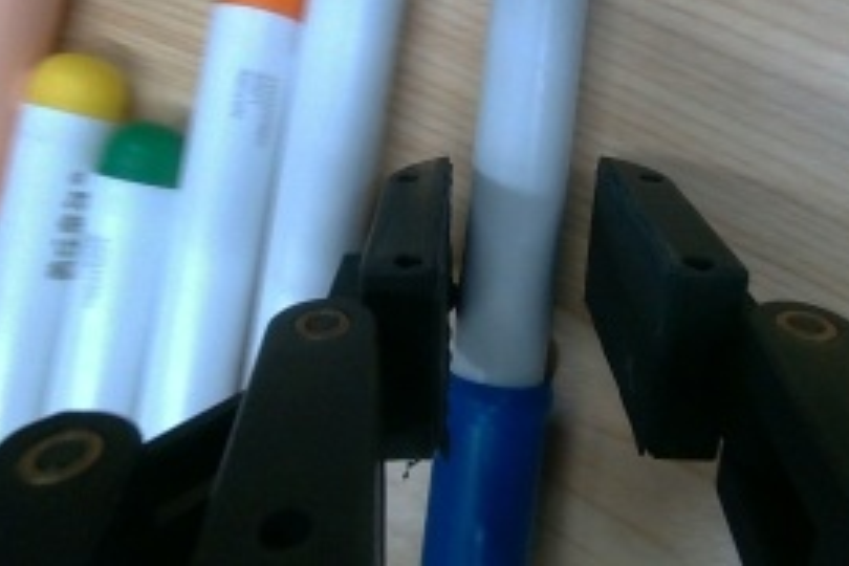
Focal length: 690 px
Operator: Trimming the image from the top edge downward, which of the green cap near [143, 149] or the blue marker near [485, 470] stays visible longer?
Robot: the blue marker
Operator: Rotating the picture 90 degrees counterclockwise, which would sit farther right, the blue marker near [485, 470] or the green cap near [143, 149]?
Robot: the blue marker
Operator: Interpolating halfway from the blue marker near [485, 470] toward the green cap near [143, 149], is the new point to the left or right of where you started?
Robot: left
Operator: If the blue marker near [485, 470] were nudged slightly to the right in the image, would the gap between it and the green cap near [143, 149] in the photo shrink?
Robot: no
